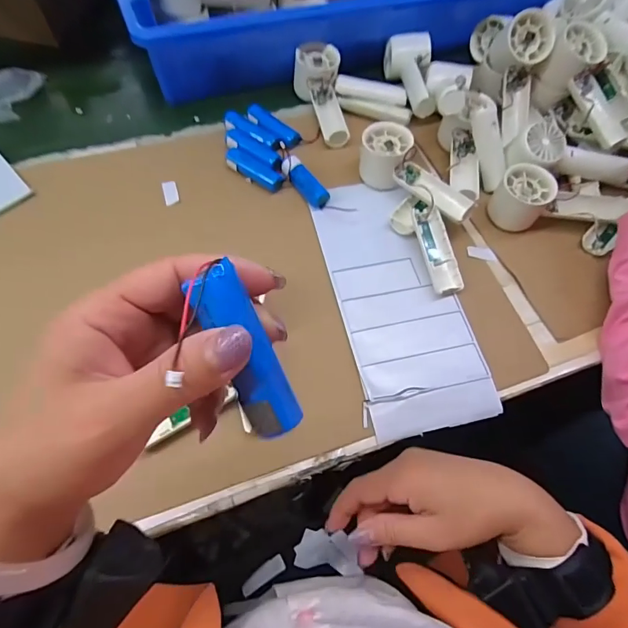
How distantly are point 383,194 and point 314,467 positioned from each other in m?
0.31

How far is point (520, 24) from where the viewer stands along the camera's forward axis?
506 mm

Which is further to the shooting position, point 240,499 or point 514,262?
point 514,262

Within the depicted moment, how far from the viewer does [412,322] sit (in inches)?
17.64

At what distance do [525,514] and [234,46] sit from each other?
0.59 m

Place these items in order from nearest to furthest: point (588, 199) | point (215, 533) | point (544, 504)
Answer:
point (544, 504) < point (588, 199) < point (215, 533)

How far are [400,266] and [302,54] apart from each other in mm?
317

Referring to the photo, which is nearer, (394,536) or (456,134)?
(394,536)

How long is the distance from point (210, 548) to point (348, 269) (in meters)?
0.85

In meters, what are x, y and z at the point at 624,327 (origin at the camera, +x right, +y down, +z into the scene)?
(0.292, 0.012, 0.408)

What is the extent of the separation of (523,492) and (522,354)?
0.650 ft

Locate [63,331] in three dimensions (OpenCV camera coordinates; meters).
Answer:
(-0.093, 0.006, 0.161)

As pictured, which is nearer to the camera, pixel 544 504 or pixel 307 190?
pixel 544 504

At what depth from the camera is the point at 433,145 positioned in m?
0.56

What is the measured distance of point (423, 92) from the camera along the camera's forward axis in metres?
0.54

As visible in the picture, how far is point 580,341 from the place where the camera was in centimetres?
44.8

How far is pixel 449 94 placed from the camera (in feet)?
1.53

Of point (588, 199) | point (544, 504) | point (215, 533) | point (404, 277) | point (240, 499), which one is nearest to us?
point (544, 504)

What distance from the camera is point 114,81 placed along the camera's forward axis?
71.5cm

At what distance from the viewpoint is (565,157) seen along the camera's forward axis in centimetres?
51.0

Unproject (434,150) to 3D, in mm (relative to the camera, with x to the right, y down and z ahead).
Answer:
(154, -209, 554)

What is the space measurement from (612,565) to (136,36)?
2.157 ft

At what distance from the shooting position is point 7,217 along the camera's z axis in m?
0.48
